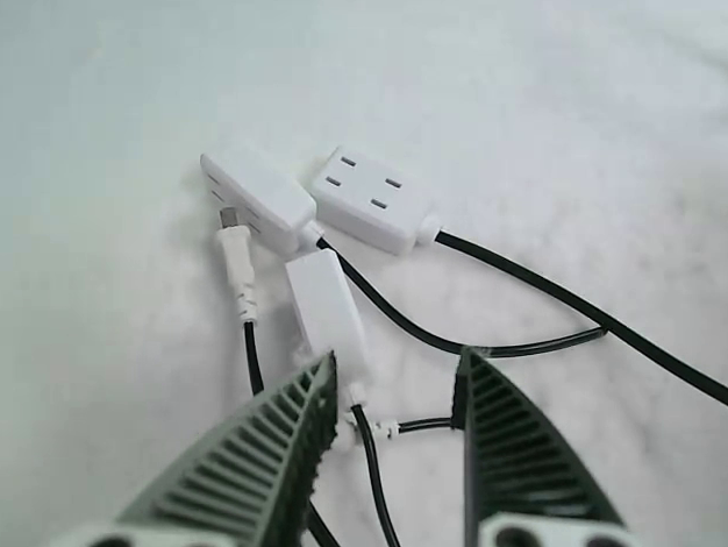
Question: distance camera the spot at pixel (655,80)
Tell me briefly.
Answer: Roughly 232 mm.

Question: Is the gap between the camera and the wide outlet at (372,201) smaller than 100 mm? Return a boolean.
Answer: False

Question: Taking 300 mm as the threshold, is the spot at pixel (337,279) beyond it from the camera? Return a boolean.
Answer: False

